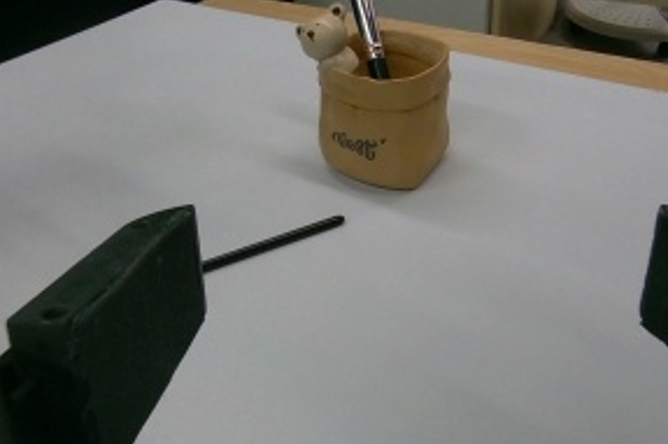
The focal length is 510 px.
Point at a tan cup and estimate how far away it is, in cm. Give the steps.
Pixel: (382, 117)
Edge pixels: (322, 110), (445, 110)
Apparent size = 445 - 322 = 123 px
Actual size ≈ 7.4 cm
Depth = focal length * actual size / apparent size = 510 * 7.4 / 123 = 30.7 cm
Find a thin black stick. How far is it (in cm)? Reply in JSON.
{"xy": [233, 256], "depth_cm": 28.0}
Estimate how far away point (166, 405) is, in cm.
21.6
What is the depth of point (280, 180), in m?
0.337
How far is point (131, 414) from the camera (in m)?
0.071
